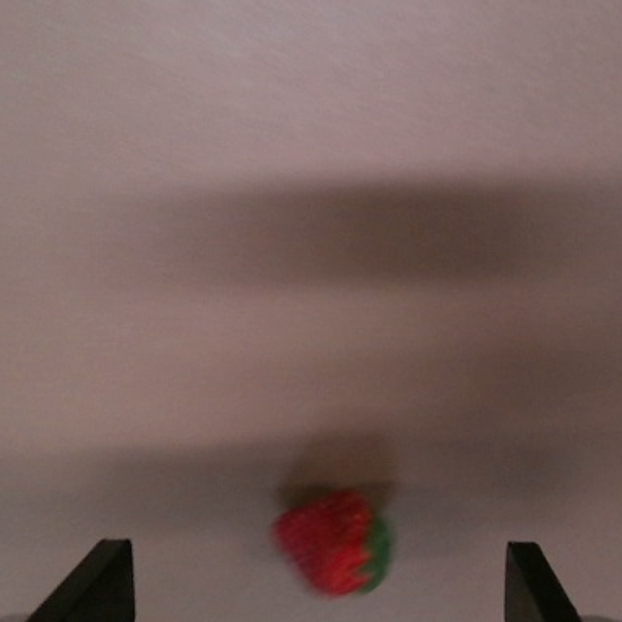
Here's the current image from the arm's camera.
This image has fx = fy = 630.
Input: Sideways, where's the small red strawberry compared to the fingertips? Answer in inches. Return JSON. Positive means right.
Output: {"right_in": 0.1}
